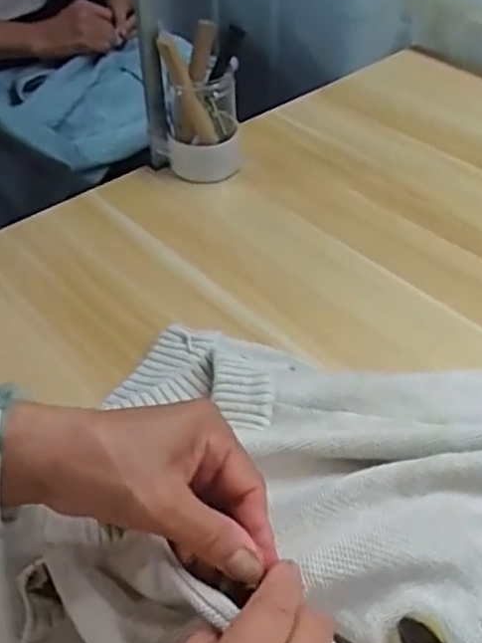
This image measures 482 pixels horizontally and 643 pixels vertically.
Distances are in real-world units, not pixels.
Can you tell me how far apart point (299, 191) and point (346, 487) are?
0.41 m

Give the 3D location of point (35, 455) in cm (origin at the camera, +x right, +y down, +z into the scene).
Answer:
(-9.0, 5.8, 29.2)

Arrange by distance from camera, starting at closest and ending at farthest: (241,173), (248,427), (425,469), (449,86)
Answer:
1. (425,469)
2. (248,427)
3. (241,173)
4. (449,86)

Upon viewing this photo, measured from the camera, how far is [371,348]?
57.6cm

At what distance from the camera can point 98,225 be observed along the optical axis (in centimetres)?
69.3

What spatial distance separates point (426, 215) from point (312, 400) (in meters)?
0.35

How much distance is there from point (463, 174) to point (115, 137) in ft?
1.72

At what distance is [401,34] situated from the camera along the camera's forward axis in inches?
47.40

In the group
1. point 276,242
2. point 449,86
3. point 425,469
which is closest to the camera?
point 425,469

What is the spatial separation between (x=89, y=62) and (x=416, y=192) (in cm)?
63.5

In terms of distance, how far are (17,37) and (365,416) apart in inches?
35.32

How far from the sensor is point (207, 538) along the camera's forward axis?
0.977ft

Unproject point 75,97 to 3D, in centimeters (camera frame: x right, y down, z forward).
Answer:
(-26.6, -35.9, 105.0)

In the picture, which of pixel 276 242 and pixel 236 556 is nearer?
pixel 236 556

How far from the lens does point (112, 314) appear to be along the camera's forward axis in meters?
0.61

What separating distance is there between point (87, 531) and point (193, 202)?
0.44 m

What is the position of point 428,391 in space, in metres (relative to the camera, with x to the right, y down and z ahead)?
(0.131, 0.049, 0.463)

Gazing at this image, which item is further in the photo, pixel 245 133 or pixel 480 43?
pixel 480 43

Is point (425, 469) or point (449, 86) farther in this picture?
point (449, 86)

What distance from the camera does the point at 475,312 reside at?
645mm

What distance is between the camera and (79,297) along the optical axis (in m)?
0.62

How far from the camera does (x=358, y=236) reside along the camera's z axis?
680mm

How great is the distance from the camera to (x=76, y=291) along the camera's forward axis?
62.0 cm
